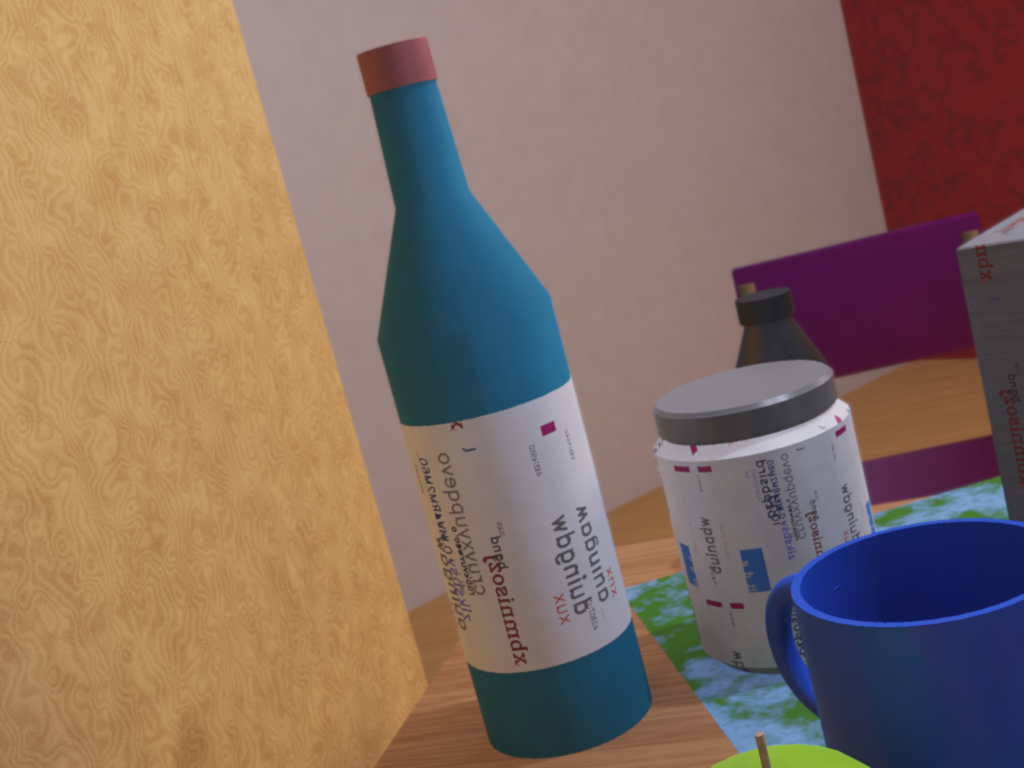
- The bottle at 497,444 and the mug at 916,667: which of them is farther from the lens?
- Farther: the bottle
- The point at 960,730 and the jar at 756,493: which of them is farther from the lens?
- Farther: the jar at 756,493
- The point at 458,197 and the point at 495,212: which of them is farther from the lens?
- Farther: the point at 495,212
